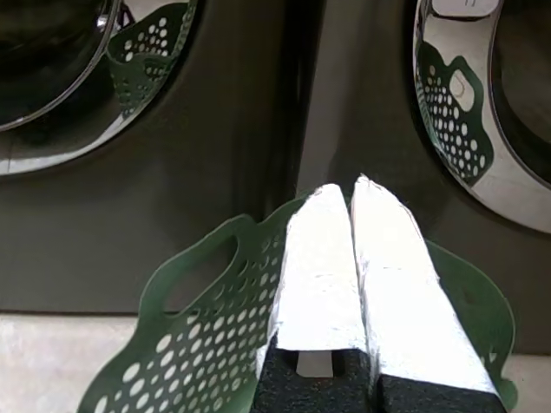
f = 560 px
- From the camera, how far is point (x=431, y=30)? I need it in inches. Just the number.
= 18.1
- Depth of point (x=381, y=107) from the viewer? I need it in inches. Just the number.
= 20.9
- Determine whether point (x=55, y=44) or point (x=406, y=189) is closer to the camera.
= point (x=55, y=44)
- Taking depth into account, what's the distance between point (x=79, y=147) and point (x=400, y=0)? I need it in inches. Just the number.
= 13.7
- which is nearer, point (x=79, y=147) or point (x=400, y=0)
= point (x=400, y=0)
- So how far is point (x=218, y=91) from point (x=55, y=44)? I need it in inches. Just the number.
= 5.9
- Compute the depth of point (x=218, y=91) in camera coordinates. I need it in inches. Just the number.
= 21.7
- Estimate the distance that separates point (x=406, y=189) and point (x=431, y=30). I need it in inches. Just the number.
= 7.6
